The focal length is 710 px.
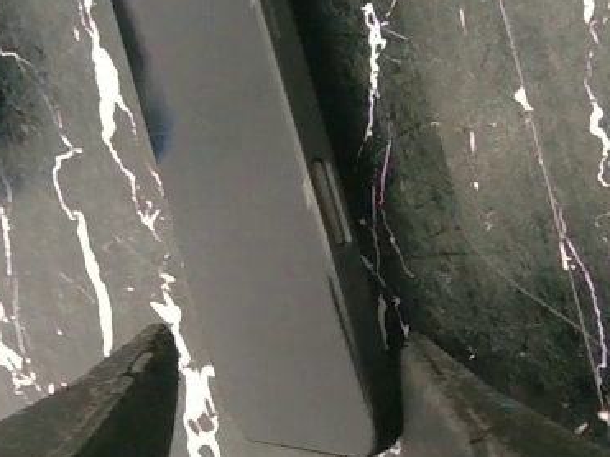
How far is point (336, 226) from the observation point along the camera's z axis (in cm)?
14.6

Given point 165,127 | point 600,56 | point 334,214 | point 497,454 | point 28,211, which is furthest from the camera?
point 28,211

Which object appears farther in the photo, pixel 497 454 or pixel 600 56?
pixel 600 56

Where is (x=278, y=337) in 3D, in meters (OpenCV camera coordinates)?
(-0.006, 0.026, 0.166)

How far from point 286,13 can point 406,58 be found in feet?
0.087

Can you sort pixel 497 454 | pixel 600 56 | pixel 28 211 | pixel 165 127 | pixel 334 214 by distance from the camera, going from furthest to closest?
pixel 28 211
pixel 165 127
pixel 334 214
pixel 600 56
pixel 497 454

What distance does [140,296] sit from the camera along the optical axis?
0.221 m

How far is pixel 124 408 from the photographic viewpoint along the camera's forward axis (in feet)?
0.352

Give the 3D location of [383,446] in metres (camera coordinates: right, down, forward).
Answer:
(0.017, 0.046, 0.149)

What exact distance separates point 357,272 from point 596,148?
0.170 feet

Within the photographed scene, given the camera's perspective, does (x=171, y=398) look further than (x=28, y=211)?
No

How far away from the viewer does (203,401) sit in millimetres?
208

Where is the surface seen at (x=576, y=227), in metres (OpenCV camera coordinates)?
(0.048, 0.000, 0.125)

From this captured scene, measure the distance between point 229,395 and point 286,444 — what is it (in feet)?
0.080

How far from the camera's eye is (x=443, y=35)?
0.137 meters

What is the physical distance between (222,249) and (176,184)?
0.023 metres

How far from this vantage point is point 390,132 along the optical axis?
0.488 ft

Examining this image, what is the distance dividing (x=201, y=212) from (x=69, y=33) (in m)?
0.086

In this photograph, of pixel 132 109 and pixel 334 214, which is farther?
pixel 132 109

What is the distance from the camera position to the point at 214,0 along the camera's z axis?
0.517 ft

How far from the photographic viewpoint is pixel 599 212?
0.122 metres

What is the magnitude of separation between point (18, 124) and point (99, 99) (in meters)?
0.055

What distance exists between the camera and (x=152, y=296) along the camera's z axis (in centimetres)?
21.7
